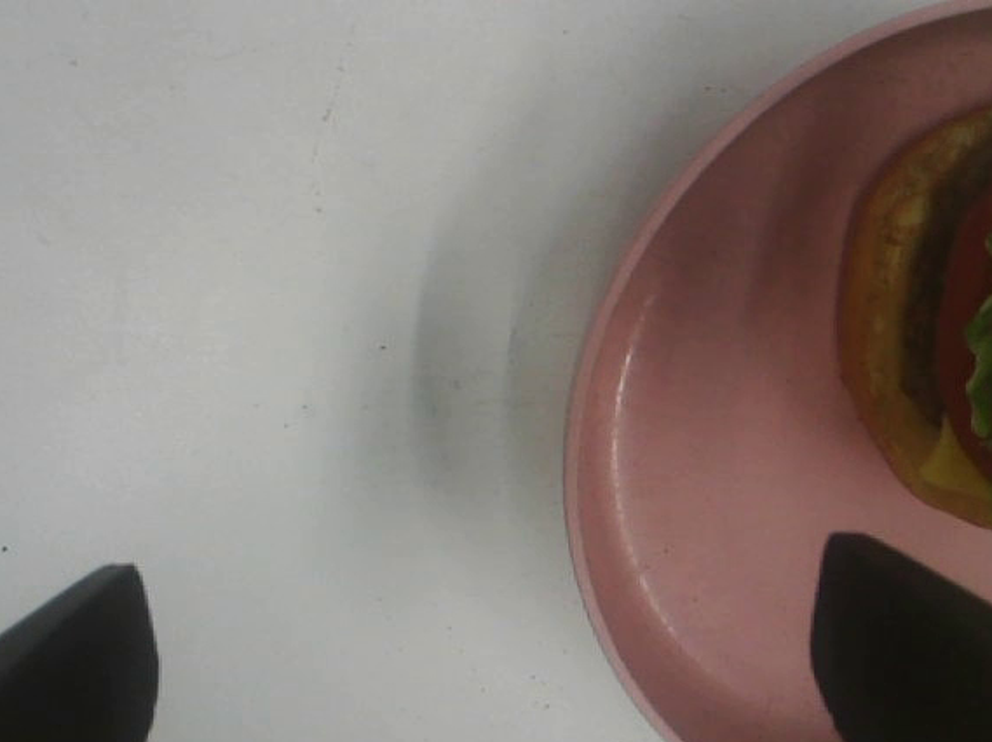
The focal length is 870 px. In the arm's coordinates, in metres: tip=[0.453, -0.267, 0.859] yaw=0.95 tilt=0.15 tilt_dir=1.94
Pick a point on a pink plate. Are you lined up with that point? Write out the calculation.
Pink plate: pixel (719, 451)
Going straight down, the gripper lands at: (422, 409)
Offset right in the picture ≈ 0.079 m
Offset up in the picture ≈ -0.011 m
Picture right, in the arm's axes = (cos(yaw), sin(yaw)) = (cos(0.95), sin(0.95)) = (0.582, 0.813)
Picture up, in the arm's axes = (-sin(yaw), cos(yaw)) = (-0.813, 0.582)
Move = offset right × picture right + offset up × picture up = 0.079 × (0.582, 0.813) + (-0.011) × (-0.813, 0.582) = (0.055, 0.058) m
Target = tip + move = (0.453, -0.267) + (0.055, 0.058) = (0.508, -0.209) m
Distance to move = √(0.055² + 0.058²) = 0.080 m
Lined up (within 0.02 m)? 0.080 ≥ 0.02, so no
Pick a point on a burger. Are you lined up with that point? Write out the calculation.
Burger: pixel (931, 270)
Going straight down, the gripper lands at: (422, 409)
Offset right in the picture ≈ 0.108 m
Offset up in the picture ≈ 0.040 m
Picture right, in the arm's axes = (cos(yaw), sin(yaw)) = (cos(0.95), sin(0.95)) = (0.582, 0.813)
Picture up, in the arm's axes = (-sin(yaw), cos(yaw)) = (-0.813, 0.582)
Move = offset right × picture right + offset up × picture up = 0.108 × (0.582, 0.813) + 0.040 × (-0.813, 0.582) = (0.030, 0.111) m
Target = tip + move = (0.453, -0.267) + (0.030, 0.111) = (0.483, -0.156) m
Distance to move = √(0.030² + 0.111²) = 0.115 m
Lined up (within 0.02 m)? 0.115 ≥ 0.02, so no
